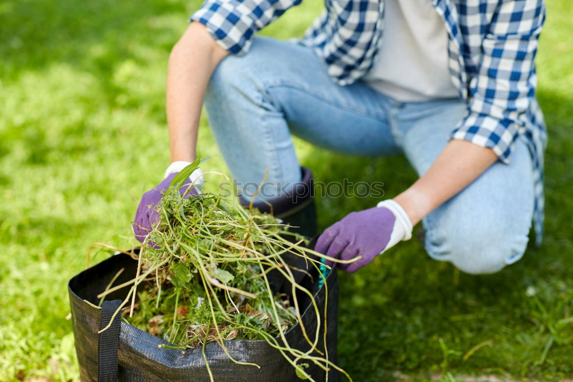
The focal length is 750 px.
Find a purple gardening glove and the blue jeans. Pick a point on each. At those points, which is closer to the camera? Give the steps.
Purple gardening glove: pixel (365, 234), depth: about 109.0 cm
Blue jeans: pixel (363, 129), depth: about 136.5 cm
Compare the depths: 109.0 < 136.5
Answer: purple gardening glove
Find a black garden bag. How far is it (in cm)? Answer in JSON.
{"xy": [187, 365], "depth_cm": 92.2}
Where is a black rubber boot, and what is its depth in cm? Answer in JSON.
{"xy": [293, 206], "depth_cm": 123.6}
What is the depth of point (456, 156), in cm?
118.9
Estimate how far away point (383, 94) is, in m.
1.378
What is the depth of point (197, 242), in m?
0.947
